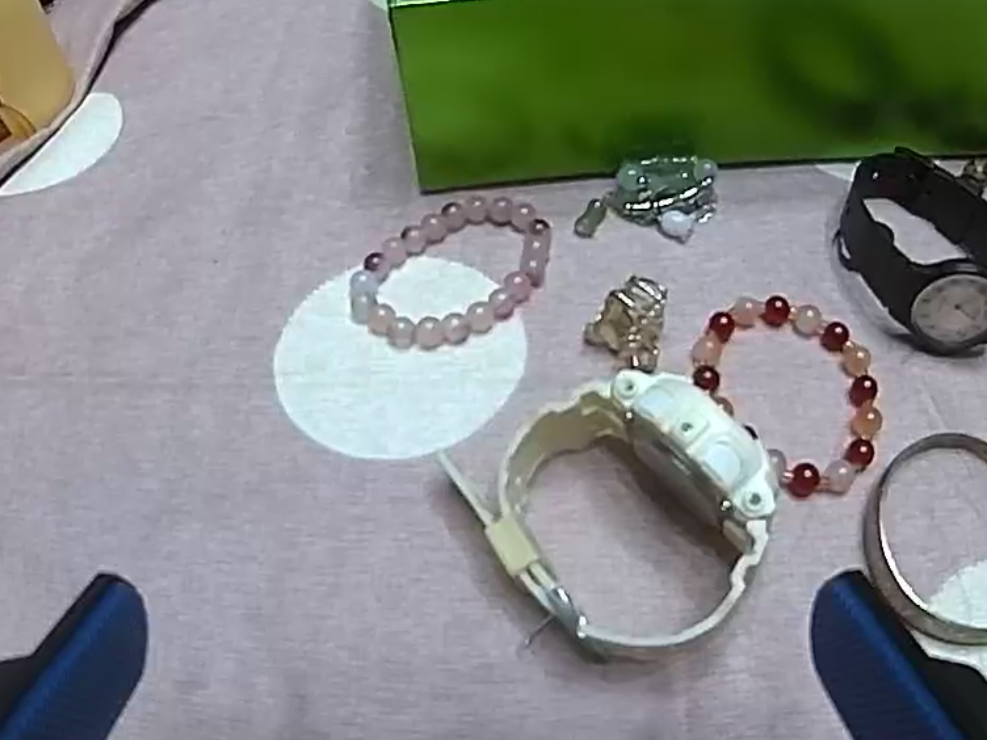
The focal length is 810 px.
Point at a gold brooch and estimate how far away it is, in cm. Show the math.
Position in the image: (630, 316)
Opposite edges: (619, 361), (632, 275)
Size in pixels = sqrt((632 - 619)^2 + (361 - 275)^2) = 87 px
Real size ≈ 2.4 cm
Distance = focal length * real size / size in pixels = 810 * 2.4 / 87 = 22.3 cm
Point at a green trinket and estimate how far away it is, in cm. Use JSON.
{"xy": [654, 192], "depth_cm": 24.6}
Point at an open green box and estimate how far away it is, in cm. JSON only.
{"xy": [752, 74], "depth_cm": 22.7}
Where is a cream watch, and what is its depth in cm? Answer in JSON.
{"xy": [641, 513], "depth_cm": 19.5}
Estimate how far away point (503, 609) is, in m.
0.184
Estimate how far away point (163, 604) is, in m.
0.188
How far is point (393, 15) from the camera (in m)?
0.205
